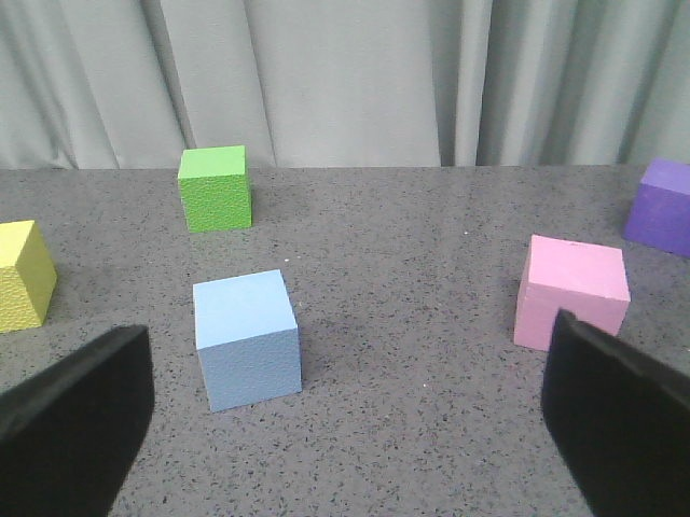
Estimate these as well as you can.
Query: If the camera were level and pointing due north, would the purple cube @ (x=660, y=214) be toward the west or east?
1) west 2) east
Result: 2
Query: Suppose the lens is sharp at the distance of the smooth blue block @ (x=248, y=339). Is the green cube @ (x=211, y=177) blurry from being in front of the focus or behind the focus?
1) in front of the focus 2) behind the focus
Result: 2
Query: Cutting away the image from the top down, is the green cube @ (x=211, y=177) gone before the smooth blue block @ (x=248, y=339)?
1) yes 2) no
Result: 1
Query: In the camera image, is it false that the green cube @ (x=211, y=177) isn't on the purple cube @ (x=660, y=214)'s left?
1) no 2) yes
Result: 2
